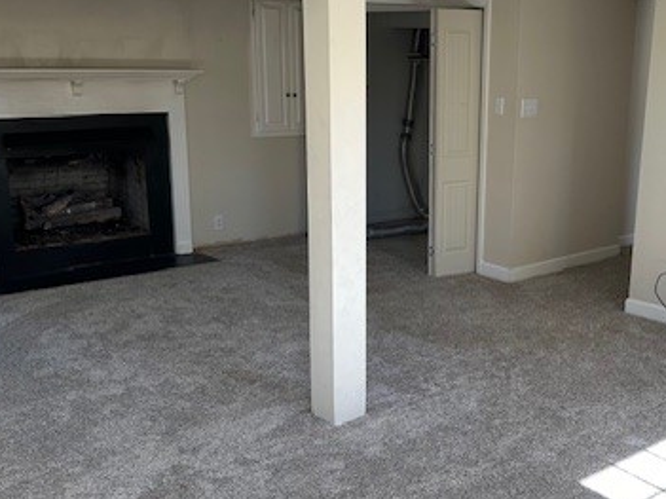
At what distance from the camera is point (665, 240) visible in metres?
5.01

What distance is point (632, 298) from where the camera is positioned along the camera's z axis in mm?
5239

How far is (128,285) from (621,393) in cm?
346

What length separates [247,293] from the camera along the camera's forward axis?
5755 mm

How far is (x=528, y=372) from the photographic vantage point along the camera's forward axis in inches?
169

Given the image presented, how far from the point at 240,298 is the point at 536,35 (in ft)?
8.81

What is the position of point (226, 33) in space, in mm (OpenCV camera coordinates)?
(-817, -1694, 6785)

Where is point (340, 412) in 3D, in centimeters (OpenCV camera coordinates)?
(4, 73, 375)

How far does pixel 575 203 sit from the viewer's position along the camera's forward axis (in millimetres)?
6241

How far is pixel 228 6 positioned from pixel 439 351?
11.6 feet

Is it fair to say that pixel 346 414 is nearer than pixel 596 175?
Yes

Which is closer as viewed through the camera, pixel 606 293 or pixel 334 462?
pixel 334 462

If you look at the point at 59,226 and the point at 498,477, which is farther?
the point at 59,226

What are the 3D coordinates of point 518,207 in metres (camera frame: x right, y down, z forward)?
(1.33, -0.30, 5.92)

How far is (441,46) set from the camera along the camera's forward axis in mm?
5795

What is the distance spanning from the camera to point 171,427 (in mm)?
3776

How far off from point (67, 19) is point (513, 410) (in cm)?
418

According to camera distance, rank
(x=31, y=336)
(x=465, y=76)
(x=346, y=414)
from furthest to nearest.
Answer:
(x=465, y=76)
(x=31, y=336)
(x=346, y=414)

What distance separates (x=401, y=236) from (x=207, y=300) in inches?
93.3

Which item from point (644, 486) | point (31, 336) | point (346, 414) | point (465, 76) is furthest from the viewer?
point (465, 76)

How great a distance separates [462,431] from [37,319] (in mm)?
2866

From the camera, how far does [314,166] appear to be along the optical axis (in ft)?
11.8

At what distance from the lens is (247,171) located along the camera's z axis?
7.10 meters
